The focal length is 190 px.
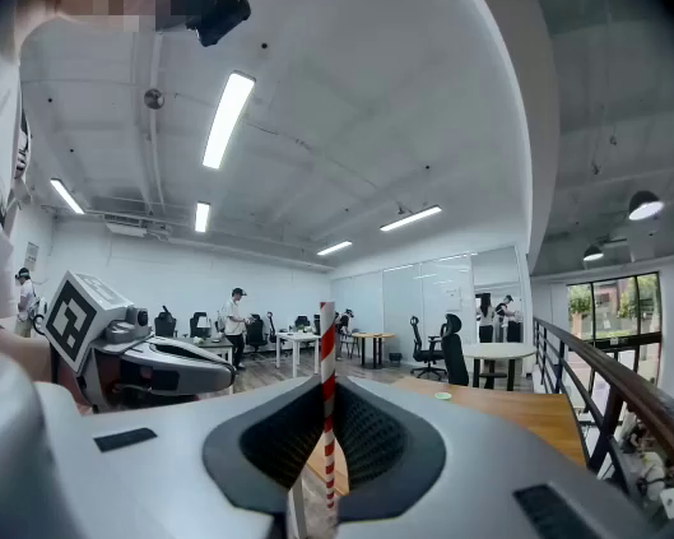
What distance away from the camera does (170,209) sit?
3728 millimetres

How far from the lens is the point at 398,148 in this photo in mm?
2852

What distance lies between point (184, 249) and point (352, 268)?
4.797 m

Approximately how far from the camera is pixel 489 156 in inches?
100.08

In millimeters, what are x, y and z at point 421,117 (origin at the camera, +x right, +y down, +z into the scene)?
(1167, -2146, 2240)

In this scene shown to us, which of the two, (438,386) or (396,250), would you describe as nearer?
(438,386)

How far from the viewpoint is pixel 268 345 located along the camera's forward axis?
509.3cm

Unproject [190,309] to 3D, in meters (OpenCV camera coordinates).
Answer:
(-3.671, 0.928, 4.069)

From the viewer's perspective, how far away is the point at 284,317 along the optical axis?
564.5 cm

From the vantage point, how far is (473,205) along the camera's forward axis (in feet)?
11.552

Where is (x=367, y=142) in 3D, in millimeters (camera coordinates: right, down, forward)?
(482, -2025, 2782)

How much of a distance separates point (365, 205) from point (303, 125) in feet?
7.854

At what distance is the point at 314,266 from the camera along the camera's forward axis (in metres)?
6.412

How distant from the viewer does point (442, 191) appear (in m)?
3.597

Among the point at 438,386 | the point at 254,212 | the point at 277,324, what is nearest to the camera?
the point at 438,386

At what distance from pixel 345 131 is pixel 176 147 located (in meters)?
2.674

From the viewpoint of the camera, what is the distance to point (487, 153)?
254.1cm

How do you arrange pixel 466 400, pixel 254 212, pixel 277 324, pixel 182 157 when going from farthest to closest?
pixel 277 324
pixel 254 212
pixel 182 157
pixel 466 400

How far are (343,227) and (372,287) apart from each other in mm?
1833

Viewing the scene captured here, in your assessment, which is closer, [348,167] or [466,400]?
[466,400]

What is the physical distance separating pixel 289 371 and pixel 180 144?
4567mm

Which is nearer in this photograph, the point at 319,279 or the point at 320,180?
the point at 320,180

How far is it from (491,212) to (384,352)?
4014 mm
